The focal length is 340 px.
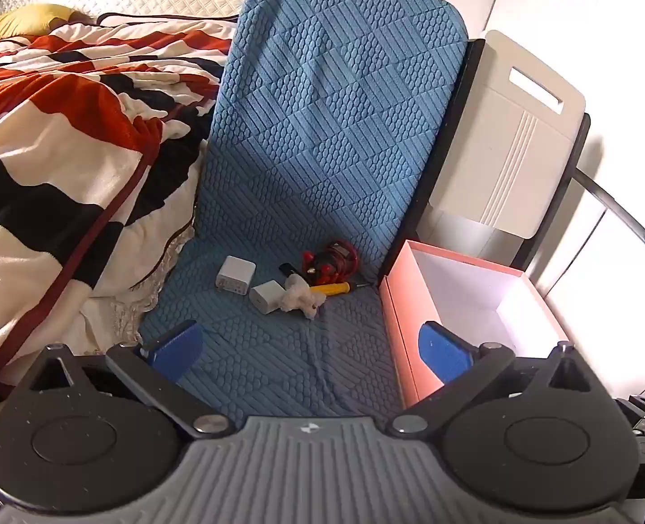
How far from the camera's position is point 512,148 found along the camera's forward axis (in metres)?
0.519

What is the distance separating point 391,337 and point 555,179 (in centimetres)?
47.0

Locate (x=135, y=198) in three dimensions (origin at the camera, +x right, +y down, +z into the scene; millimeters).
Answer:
(-220, -73, 346)

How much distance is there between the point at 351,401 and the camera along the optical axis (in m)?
0.417

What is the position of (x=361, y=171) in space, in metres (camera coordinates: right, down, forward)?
(0.064, -0.147, 0.536)

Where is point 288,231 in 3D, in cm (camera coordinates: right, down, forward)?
(-6.1, -5.4, 59.4)

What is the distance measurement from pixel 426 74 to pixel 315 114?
0.619 ft

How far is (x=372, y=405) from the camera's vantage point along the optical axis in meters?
0.421

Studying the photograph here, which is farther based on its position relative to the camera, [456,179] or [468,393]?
[456,179]

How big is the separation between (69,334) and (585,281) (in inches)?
34.96

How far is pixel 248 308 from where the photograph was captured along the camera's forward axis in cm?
49.2

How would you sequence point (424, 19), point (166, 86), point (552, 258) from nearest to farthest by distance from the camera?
1. point (424, 19)
2. point (166, 86)
3. point (552, 258)

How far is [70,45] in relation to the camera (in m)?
0.661

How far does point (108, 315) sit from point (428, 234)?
4.589ft

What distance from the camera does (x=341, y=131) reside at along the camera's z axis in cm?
50.0

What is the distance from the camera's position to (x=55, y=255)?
0.212m

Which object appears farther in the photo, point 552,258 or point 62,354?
point 552,258

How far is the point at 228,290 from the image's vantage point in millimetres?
506

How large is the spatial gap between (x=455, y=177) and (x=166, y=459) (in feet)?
1.915

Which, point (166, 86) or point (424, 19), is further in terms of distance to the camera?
point (166, 86)

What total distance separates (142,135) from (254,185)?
0.218 metres

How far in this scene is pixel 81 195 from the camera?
0.278 m

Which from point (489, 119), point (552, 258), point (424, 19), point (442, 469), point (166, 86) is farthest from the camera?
point (552, 258)
